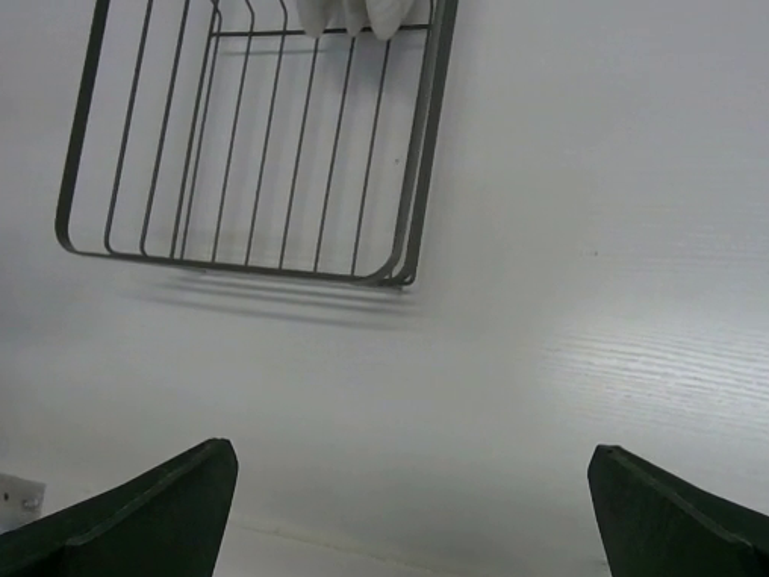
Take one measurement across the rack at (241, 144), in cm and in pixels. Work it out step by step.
Actual size ≈ 25.3 cm
Edges: (75, 110), (434, 145)
Size in pixels = √((434 − 75)² + (145 − 110)²) = 361 px
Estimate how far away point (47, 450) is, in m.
0.526
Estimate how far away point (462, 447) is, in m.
0.423
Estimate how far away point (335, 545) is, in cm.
44.4
